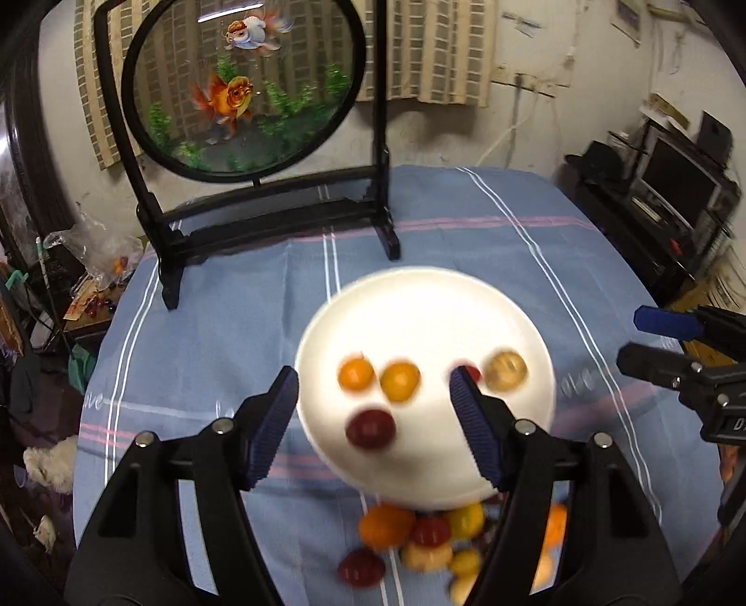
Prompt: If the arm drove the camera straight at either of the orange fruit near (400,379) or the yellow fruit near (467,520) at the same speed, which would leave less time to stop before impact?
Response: the yellow fruit

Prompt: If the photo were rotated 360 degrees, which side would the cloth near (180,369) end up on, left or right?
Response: left

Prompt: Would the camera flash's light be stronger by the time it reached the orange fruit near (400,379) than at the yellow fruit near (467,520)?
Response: no

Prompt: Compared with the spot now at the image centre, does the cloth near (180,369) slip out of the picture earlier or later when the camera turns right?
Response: earlier

